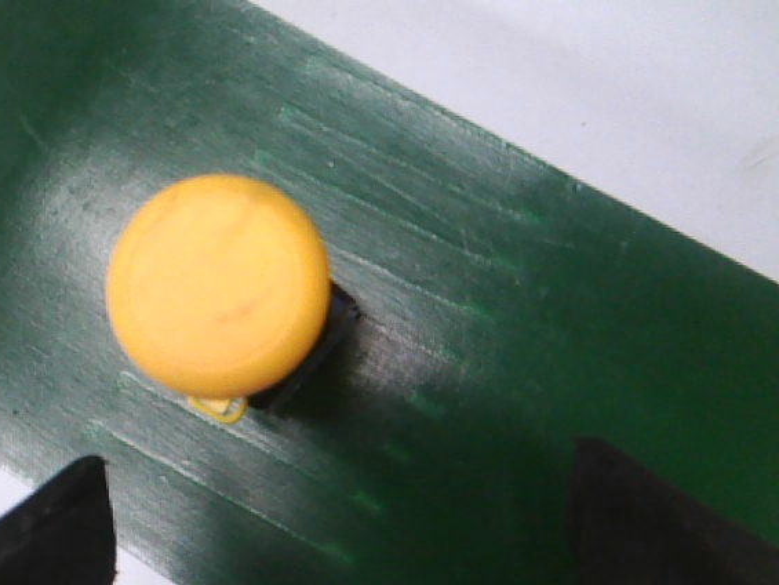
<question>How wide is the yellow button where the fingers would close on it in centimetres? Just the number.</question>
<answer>3.6</answer>
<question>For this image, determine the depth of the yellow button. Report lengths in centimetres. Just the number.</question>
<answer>10.8</answer>
